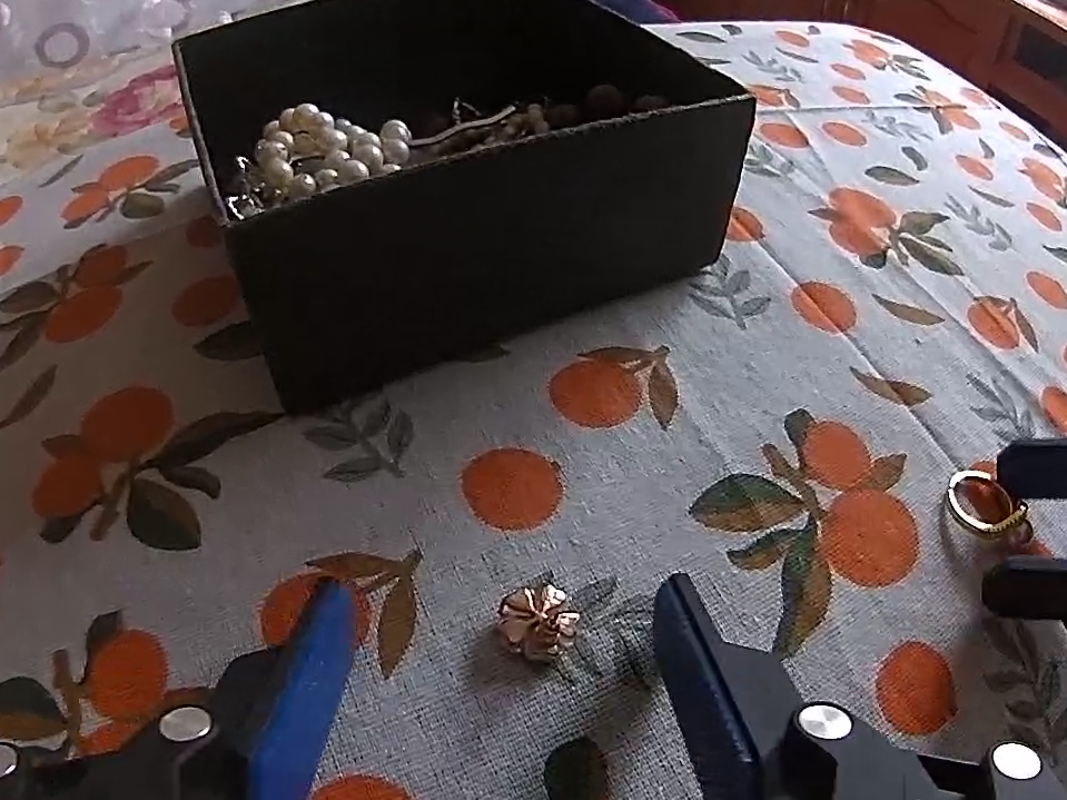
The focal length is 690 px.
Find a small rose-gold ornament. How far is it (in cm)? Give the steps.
Location: (536, 622)
Edges: (510, 594), (565, 649)
Size in pixels = sqrt((565 - 510)**2 + (649 - 594)**2) = 78 px
Physical size ~ 1.5 cm
Distance = focal length * physical size / size in pixels = 690 * 1.5 / 78 = 13.3 cm
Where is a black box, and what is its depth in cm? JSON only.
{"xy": [486, 264], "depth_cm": 14.7}
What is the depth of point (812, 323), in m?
0.179
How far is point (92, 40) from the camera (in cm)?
146.3
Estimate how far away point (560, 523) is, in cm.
14.0
